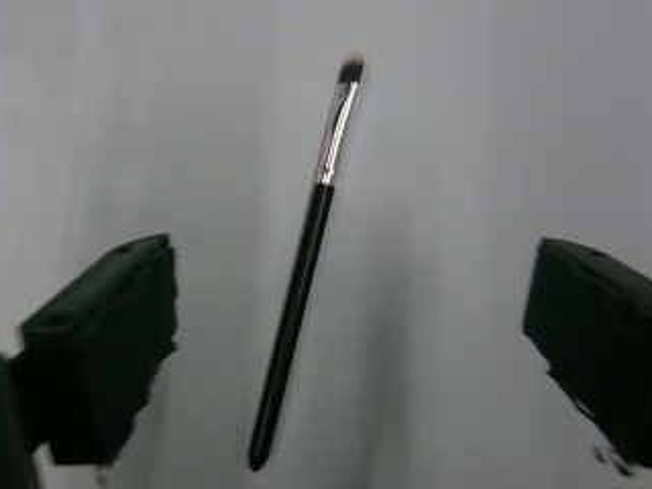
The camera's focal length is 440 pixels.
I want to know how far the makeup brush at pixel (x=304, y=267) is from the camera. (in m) 0.16 m.
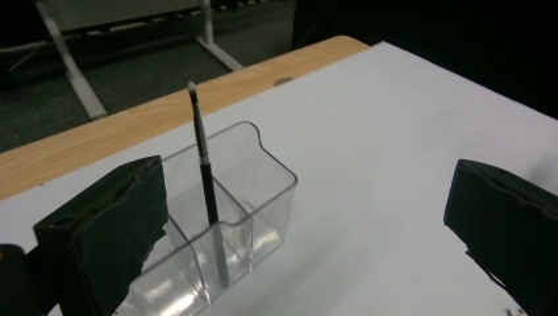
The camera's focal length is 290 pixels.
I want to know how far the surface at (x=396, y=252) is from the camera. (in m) 0.26 m.
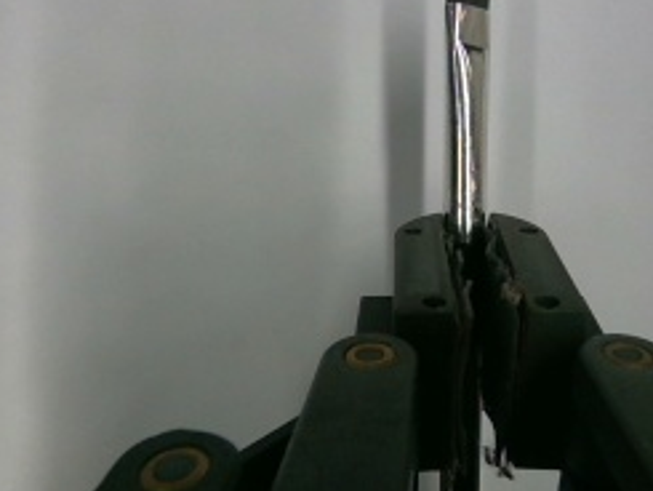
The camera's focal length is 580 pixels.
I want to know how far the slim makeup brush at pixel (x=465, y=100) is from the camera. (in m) 0.11 m.
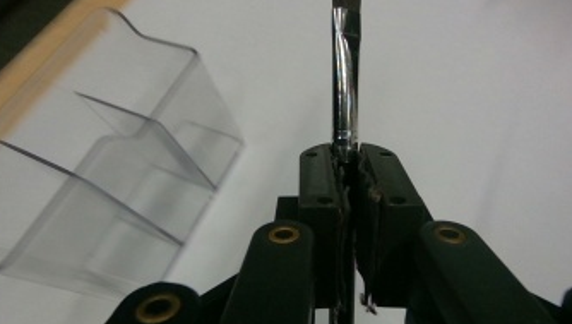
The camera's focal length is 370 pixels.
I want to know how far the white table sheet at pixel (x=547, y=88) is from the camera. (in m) 0.24 m.
